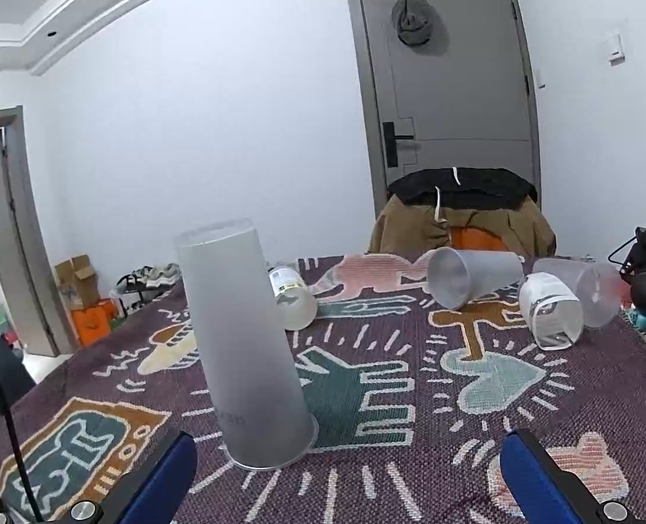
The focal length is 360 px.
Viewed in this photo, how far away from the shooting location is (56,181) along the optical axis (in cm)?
220.3

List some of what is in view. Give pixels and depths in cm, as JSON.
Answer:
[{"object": "patterned tablecloth", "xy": [401, 490], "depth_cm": 20.9}, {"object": "tall frosted plastic cup", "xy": [247, 348], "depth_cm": 23.8}]

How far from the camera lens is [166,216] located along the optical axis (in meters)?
2.111

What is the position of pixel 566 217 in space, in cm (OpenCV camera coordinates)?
(106.9, -24.7, 135.7)

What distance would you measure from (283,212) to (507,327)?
1.665 m

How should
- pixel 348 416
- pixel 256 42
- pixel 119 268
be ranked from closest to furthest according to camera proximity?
pixel 348 416 < pixel 256 42 < pixel 119 268

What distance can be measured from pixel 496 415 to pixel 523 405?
29mm

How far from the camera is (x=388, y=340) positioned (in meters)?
0.420

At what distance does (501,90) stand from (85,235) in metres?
2.806

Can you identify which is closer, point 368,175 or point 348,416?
point 348,416

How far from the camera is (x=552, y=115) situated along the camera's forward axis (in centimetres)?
134.5

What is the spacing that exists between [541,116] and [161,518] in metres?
1.971

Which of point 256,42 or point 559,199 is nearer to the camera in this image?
point 559,199

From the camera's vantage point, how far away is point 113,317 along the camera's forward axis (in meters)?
2.333

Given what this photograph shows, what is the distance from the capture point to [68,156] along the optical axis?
83.57 inches

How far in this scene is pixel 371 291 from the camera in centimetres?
59.2

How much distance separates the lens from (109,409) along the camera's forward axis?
1.149ft

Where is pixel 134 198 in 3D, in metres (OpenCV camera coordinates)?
(-1.220, -0.460, 2.119)
